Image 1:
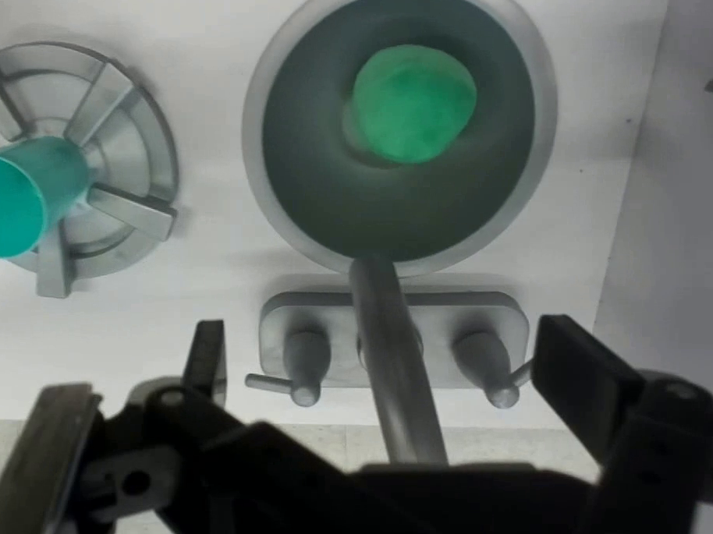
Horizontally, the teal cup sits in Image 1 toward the left.
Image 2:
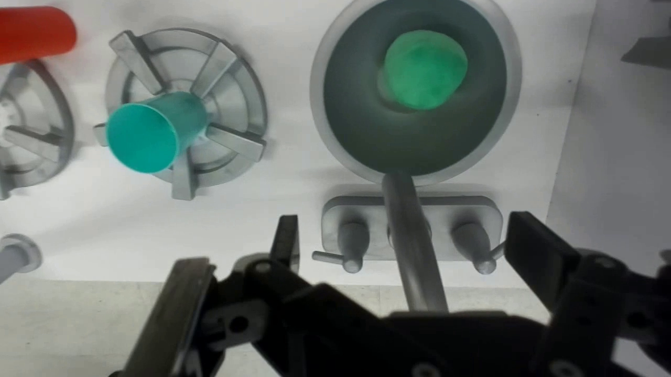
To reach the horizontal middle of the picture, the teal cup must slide right.
